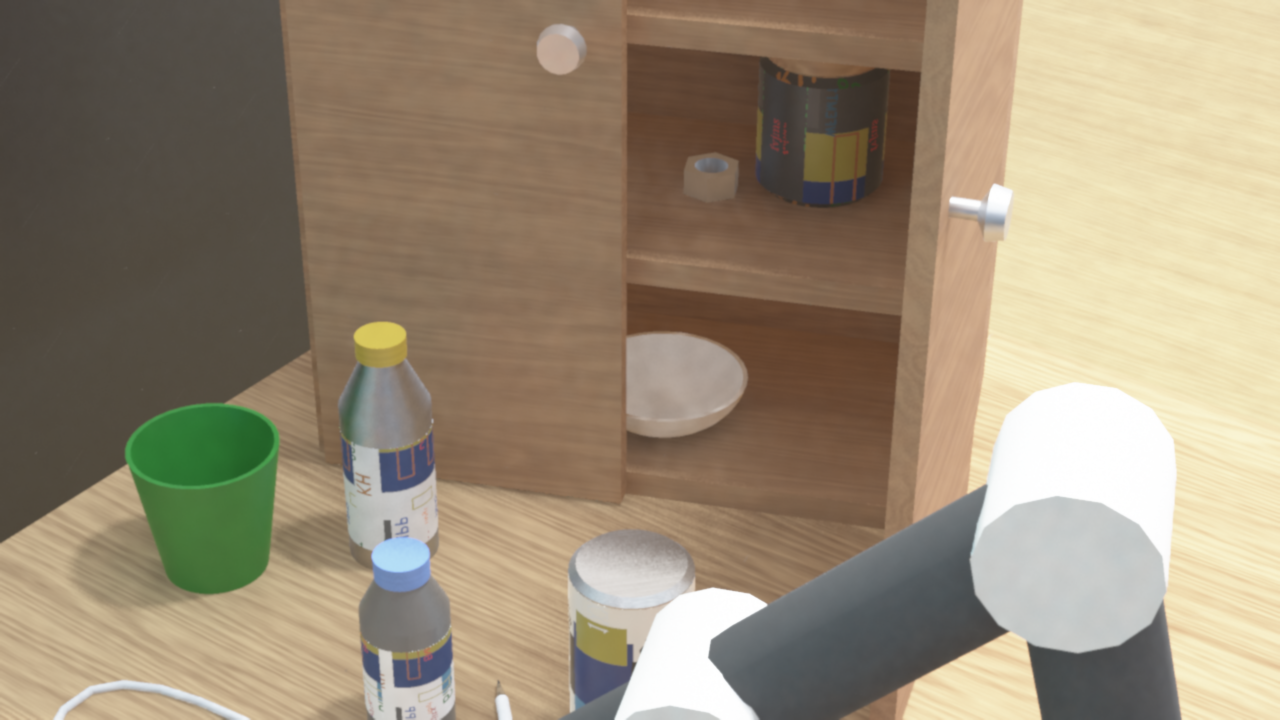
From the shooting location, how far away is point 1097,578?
686 mm

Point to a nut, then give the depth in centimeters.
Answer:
(711, 177), 133.9 centimeters

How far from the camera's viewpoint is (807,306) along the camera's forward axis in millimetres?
1505

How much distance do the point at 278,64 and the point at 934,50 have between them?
829 mm

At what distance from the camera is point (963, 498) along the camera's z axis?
726 millimetres

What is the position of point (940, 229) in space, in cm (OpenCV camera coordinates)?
(14.1, -6.1, 101.1)

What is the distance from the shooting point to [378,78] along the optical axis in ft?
4.085

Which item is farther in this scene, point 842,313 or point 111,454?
point 111,454

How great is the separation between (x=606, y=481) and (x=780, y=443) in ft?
0.396

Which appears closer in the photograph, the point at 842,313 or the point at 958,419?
the point at 958,419

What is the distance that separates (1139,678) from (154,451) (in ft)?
2.415

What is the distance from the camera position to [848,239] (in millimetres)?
1308

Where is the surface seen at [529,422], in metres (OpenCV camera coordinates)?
(-0.069, 0.039, 1.348)

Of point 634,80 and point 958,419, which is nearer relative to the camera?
point 958,419

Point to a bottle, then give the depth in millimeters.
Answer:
(387, 446), 1260 millimeters

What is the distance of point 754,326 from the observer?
4.993ft

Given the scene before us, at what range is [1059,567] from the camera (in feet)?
2.256

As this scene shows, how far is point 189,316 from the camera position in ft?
5.514

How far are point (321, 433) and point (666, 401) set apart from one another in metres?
0.228
